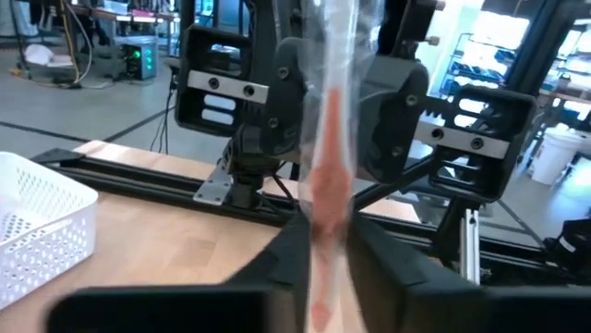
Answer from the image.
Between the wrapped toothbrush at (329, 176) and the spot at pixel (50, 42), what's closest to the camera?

Going with the wrapped toothbrush at (329, 176).

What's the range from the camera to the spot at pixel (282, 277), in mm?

About 62 millimetres from the camera.

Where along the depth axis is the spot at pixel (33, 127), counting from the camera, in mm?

The spot at pixel (33, 127) sits about 2403 millimetres away.

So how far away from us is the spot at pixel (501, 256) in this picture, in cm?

Looks like 52.4 centimetres.

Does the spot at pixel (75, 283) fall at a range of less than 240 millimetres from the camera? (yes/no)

no

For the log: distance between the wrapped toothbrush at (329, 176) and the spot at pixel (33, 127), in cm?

318.0 centimetres or so.

